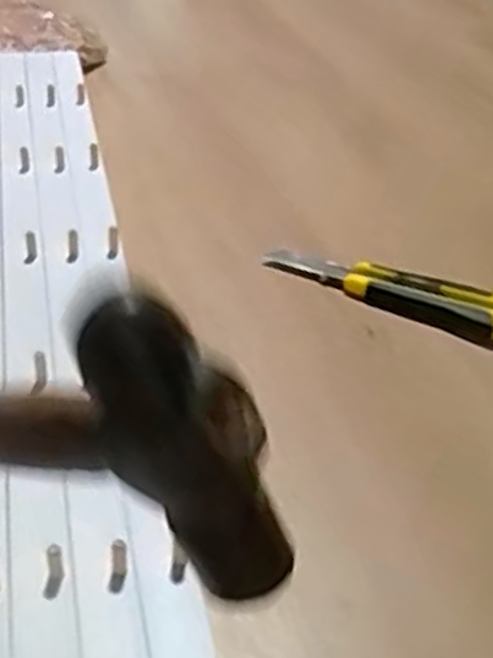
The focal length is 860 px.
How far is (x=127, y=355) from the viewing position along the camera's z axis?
0.524 feet

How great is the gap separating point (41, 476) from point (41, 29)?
0.691 meters

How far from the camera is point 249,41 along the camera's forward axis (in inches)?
42.25

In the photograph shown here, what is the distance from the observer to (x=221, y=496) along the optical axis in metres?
0.167

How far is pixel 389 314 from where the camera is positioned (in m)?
0.601

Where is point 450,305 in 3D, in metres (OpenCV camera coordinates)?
(0.136, -0.014, 0.594)

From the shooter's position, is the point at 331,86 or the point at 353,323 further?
the point at 331,86

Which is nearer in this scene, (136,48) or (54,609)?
(54,609)

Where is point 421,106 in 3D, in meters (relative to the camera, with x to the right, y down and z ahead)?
(0.185, -0.236, 0.966)

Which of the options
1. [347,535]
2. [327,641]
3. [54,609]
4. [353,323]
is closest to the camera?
[54,609]

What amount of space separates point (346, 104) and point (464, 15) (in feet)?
1.357

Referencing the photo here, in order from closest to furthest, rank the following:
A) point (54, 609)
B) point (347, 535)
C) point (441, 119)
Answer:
point (54, 609) → point (347, 535) → point (441, 119)

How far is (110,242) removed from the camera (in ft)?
1.805

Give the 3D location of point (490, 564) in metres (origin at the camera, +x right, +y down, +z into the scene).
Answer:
(0.120, 0.117, 0.426)

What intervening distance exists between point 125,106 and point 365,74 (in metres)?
0.292

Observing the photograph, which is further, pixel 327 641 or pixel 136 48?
pixel 136 48

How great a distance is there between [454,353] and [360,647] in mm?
248

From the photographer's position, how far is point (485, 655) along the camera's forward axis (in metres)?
0.381

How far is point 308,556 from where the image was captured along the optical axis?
16.41 inches

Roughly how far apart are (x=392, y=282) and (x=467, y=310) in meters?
0.054

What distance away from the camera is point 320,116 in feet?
3.028

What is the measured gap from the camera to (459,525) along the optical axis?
446 millimetres

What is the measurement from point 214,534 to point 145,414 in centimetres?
3.4
